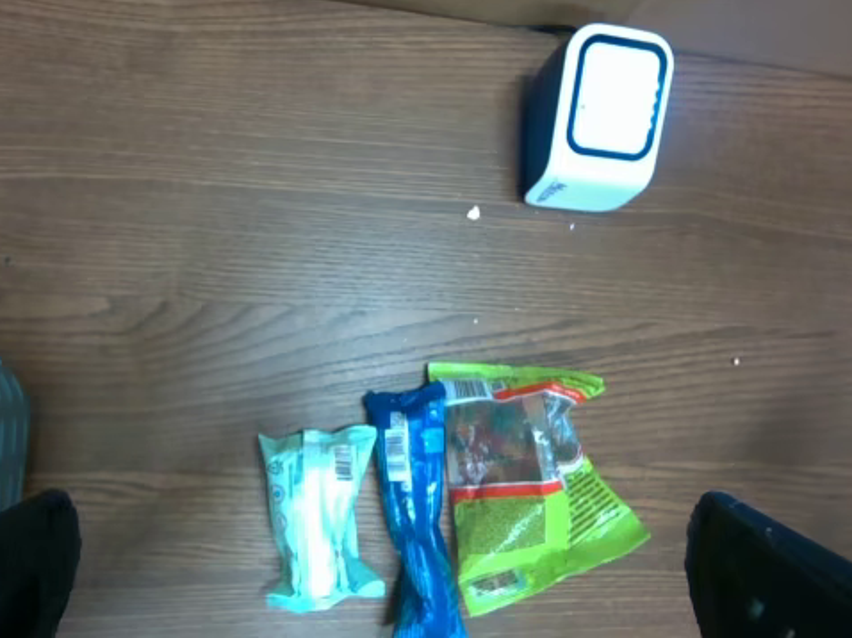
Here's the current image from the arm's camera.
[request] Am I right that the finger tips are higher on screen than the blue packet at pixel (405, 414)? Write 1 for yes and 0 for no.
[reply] 0
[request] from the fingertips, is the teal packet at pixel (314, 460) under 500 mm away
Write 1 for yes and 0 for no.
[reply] 1
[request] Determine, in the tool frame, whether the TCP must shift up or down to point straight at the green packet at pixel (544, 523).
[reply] Down
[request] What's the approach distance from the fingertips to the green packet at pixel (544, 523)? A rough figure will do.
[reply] Roughly 24 cm
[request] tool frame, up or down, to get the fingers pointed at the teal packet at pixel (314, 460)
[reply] Down
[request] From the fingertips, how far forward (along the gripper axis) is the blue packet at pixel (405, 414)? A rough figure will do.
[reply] Roughly 28 cm
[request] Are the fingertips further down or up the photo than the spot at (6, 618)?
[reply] Up
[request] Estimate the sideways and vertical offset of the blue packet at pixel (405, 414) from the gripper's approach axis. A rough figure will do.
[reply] 2 cm to the right and 18 cm down
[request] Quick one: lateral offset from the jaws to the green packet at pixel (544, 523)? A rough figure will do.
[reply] 12 cm to the right
